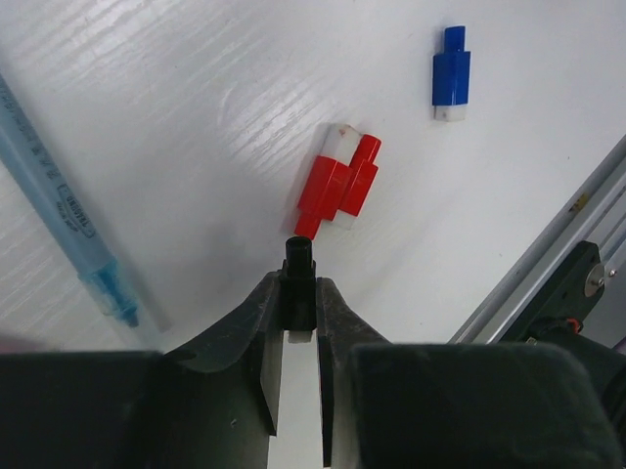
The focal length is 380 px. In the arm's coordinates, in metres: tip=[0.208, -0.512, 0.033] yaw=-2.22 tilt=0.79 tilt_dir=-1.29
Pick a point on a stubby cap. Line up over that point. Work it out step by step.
Stubby cap: at (297, 266)
Going straight down, the gripper lands at: (300, 281)
Offset right in the picture ~ -0.007 m
Offset up in the picture ~ 0.011 m
Picture right, in the arm's axes = (cos(yaw), sin(yaw)) = (cos(-2.22), sin(-2.22)) = (-0.605, -0.797)
Picture up, in the arm's axes = (-sin(yaw), cos(yaw)) = (0.797, -0.605)
Move = offset right * picture right + offset up * picture up = -0.007 * (-0.605, -0.797) + 0.011 * (0.797, -0.605) = (0.013, -0.001) m
Goal = tip + move = (0.208, -0.512) + (0.013, -0.001) = (0.221, -0.513) m
Distance to move = sqrt(0.013**2 + (-0.001)**2) = 0.013 m
Lined up to begin with (within 0.02 m)? 0.013 < 0.02, so yes
